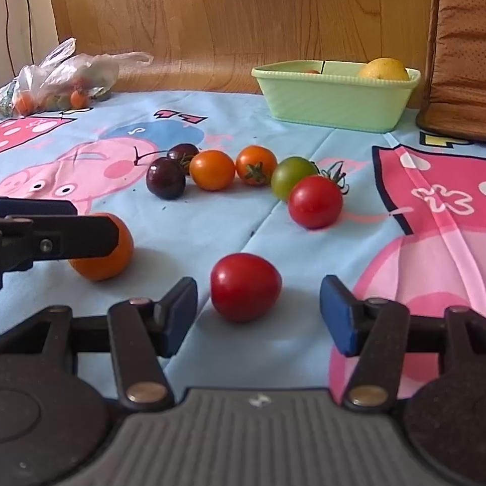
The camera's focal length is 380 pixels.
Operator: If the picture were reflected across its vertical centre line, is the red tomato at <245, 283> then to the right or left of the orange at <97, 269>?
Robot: Left.
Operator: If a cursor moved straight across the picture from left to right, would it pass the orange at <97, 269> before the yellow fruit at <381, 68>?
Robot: Yes.
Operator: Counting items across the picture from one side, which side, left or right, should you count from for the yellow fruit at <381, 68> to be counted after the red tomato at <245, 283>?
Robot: Left.
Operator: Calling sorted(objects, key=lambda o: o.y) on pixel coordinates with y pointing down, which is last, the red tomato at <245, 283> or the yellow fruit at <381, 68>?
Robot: The red tomato.
